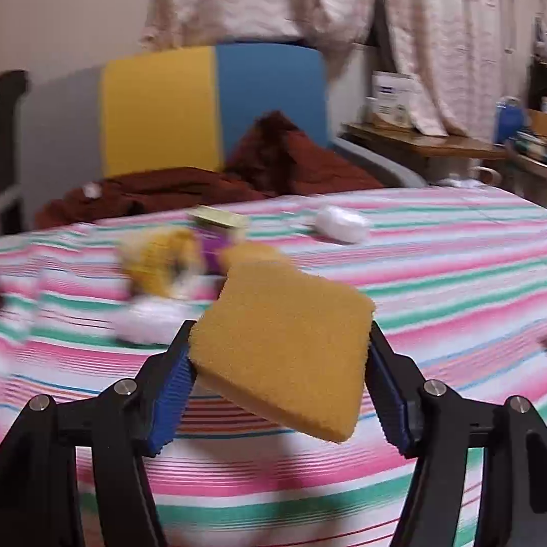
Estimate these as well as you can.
At which pixel can you see a headboard, and how far away, in centimetres?
Answer:
165,107, 86.2cm
How wide is the white wad located at 342,224, for grasping purposes? Use centimetres. Just the number.
Answer:
4.0
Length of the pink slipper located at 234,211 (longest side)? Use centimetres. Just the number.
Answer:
Not in the image.
